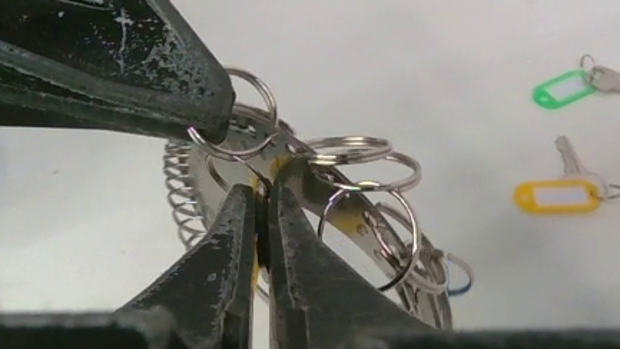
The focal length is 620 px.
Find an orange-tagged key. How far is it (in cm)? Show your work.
Pixel: (544, 195)
Edges: (514, 199), (600, 194)
Size in the image = √((600 − 514)² + (199 − 194)²) = 86 px
Actual size ≈ 5.0 cm
Depth = focal length × actual size / size in the image = 620 × 5.0 / 86 = 36.0 cm
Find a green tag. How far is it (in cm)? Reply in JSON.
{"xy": [566, 87], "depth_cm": 43.2}
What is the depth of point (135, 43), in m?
0.137
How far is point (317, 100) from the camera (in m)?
0.458
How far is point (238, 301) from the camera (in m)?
0.083
